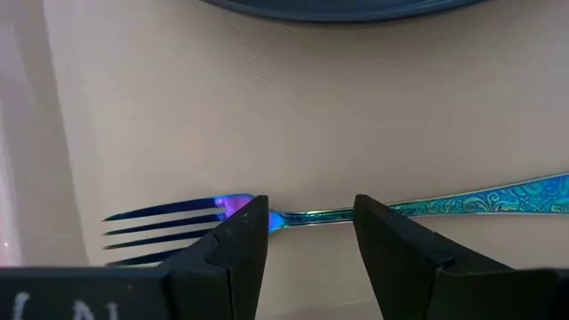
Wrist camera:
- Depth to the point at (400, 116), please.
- Approx. 12 cm.
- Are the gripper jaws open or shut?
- Open
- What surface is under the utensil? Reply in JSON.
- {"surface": "plain, pale, smooth"}
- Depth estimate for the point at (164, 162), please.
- Approx. 14 cm.
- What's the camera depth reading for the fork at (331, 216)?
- Approx. 12 cm.
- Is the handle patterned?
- Yes, it has a swirling pattern.
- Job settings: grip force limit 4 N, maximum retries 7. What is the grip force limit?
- The grip force limit is 4 N.
